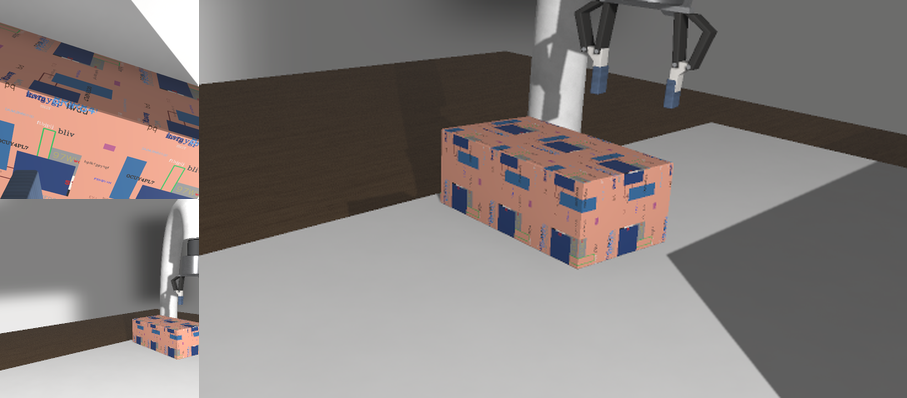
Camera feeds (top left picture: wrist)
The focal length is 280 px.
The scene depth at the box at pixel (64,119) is 6.6 inches.
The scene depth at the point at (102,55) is 9.4 inches.
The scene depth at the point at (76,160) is 7.2 inches.
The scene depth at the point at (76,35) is 9.2 inches.
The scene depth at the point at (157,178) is 7.2 inches.
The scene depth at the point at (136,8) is 8.6 inches.
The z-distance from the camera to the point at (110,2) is 8.6 inches.
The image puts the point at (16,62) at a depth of 7.2 inches.
